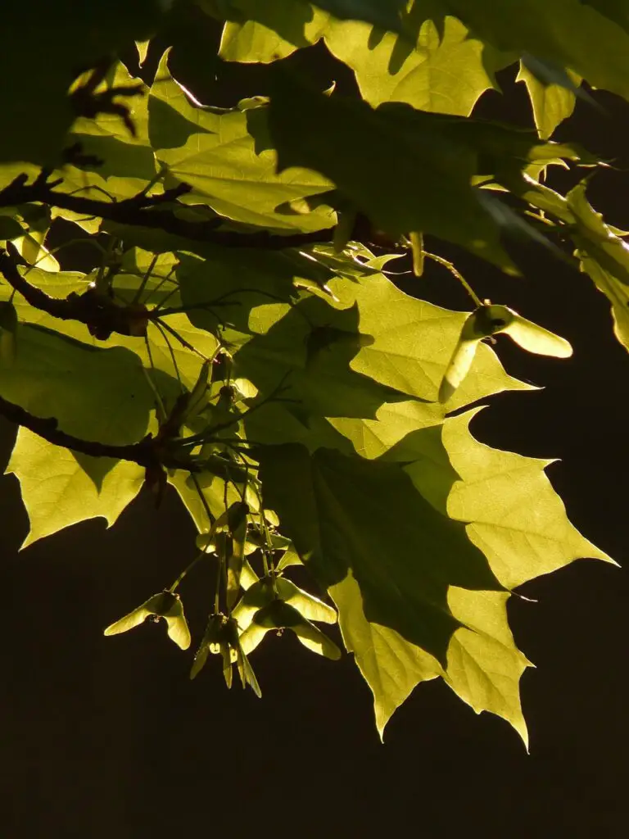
i need the depth for the green leaf at column 511, row 555
A rough figure will do. Answer: approx. 812mm
Estimate how far from the lens the winged seed pod at column 490, row 327 is. A rough figure will do. Answer: approx. 664mm
